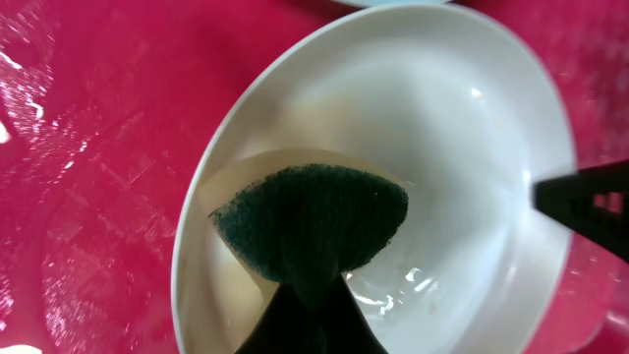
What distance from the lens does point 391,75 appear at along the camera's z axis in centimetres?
12.9

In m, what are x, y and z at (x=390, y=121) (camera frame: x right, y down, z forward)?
(0.032, -0.024, 0.133)

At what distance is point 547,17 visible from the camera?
159mm

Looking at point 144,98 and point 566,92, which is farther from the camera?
point 566,92

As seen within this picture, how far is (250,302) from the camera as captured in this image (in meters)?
0.125

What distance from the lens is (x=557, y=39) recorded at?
0.540 feet

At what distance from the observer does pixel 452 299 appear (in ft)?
0.543

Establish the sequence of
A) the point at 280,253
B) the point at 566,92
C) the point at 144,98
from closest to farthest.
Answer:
1. the point at 280,253
2. the point at 144,98
3. the point at 566,92

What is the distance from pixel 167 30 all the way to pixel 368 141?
3.19 inches

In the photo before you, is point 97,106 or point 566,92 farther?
point 566,92

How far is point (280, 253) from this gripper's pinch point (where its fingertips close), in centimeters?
2.3

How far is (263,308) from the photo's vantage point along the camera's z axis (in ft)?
0.416

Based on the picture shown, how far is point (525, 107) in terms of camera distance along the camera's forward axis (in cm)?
15.5

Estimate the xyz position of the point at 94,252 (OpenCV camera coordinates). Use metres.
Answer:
(-0.071, 0.024, 0.102)

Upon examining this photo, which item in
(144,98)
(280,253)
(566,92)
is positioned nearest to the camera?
(280,253)

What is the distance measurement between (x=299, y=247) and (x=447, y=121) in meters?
0.100

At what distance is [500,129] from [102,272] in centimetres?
17.8

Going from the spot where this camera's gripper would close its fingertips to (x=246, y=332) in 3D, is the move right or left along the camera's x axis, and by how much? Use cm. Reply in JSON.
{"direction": "left", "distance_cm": 2.6}

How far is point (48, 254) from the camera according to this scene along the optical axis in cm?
9.7

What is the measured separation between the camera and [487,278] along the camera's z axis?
0.172m

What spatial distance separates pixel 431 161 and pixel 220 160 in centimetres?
9.2

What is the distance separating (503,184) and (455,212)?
33mm

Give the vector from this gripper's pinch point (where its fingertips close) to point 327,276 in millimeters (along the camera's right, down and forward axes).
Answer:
(4, -9, -15)

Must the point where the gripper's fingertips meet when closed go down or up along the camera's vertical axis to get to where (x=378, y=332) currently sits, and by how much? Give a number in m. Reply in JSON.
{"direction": "down", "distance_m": 0.040}

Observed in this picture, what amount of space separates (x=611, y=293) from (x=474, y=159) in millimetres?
188

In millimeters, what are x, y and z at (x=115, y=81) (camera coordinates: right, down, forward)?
(-61, -29, 96)
